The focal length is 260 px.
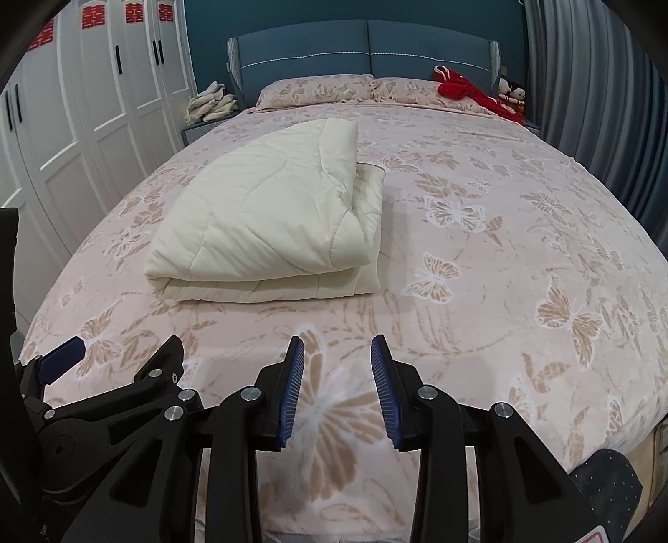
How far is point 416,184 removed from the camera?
0.435m

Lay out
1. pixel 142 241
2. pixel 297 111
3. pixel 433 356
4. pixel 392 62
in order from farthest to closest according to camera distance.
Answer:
pixel 392 62 → pixel 297 111 → pixel 142 241 → pixel 433 356

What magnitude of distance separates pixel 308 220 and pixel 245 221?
0.055 m

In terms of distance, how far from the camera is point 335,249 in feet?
0.627

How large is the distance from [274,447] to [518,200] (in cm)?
54.7

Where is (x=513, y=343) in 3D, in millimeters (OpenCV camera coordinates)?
(177, 61, 209)

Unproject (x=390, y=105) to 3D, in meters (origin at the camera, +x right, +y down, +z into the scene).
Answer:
(0.276, -0.893, 1.077)

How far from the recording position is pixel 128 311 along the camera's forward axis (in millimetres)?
265

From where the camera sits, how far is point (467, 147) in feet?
2.018

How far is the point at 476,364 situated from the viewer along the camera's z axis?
20.1 centimetres

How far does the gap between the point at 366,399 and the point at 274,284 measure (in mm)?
135

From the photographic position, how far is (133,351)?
223 mm

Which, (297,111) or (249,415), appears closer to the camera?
(249,415)

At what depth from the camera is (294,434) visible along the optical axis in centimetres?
17.4

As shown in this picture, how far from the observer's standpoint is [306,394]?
0.197 metres

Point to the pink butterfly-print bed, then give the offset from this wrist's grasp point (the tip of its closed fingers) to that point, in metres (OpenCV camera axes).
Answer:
[501,258], offset (0.216, -0.066, 0.163)

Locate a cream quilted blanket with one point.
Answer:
(266, 221)

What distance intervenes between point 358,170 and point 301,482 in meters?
0.339

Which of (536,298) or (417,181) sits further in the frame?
(417,181)
